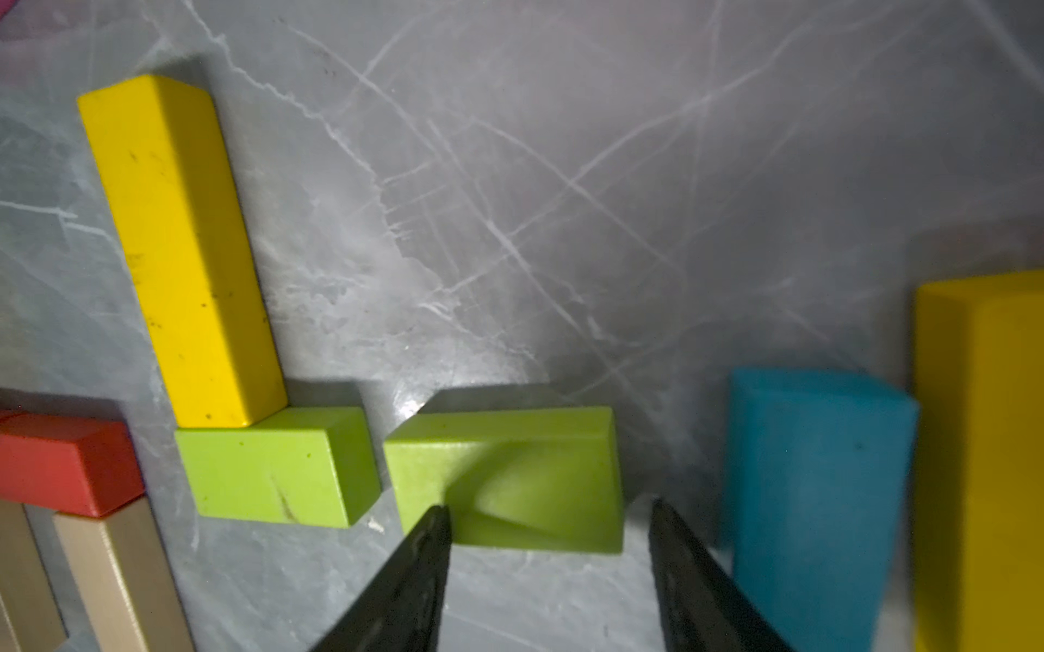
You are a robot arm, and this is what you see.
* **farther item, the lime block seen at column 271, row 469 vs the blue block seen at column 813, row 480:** lime block
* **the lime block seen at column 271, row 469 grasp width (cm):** 3
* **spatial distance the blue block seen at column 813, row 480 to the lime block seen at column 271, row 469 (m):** 0.14
